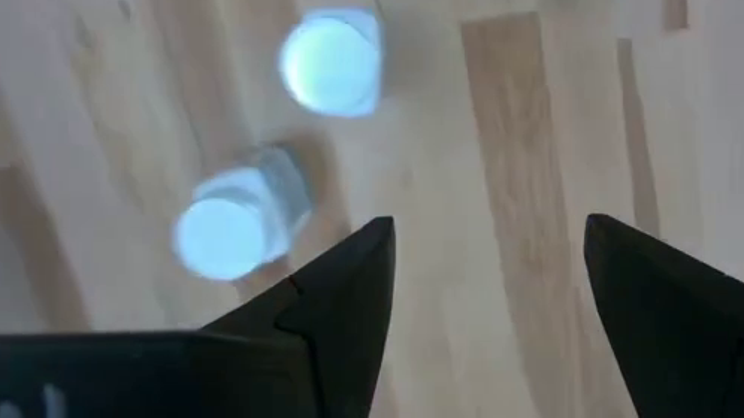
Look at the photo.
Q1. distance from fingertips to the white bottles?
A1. 11 centimeters.

